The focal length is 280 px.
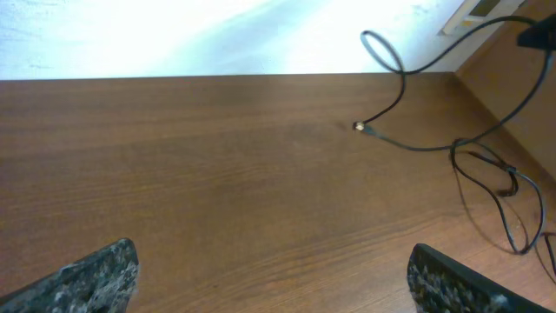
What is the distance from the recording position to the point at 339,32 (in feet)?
2.021

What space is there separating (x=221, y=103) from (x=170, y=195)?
0.215 metres

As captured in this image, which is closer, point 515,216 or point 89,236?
point 89,236

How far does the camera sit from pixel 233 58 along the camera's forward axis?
0.574 m

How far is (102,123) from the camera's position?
0.452 metres

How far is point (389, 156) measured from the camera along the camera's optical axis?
0.609 m

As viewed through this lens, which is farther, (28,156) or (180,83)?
(180,83)

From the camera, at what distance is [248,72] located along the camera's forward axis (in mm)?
622

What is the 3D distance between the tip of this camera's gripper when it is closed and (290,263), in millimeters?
340

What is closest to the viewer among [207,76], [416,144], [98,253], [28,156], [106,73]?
[98,253]

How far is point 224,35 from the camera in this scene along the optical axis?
0.521m

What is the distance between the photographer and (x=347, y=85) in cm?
71.2

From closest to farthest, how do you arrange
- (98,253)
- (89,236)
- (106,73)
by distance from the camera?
(98,253), (89,236), (106,73)

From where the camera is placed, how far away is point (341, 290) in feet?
1.353

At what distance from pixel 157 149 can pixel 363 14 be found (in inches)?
19.61

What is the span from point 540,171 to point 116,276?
3.329ft

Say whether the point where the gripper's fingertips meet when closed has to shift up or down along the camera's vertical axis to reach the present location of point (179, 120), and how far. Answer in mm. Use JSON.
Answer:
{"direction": "up", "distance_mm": 99}

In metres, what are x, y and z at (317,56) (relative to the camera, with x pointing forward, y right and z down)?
(0.656, 0.091, -0.233)

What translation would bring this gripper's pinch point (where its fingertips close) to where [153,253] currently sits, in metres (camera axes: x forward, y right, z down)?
(0.271, -0.163, 0.092)

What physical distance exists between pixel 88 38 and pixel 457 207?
745 millimetres

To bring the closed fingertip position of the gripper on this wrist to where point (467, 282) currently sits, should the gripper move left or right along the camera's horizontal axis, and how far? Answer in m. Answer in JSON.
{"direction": "right", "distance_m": 0.048}

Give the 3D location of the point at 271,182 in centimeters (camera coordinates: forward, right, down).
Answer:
(48.3, -1.2, 4.3)

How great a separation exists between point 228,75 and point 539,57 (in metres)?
0.836

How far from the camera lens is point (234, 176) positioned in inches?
18.47

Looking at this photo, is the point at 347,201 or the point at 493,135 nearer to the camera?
the point at 347,201

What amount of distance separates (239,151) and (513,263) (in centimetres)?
56.8

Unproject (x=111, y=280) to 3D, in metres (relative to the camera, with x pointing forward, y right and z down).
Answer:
(0.079, -0.047, 0.035)
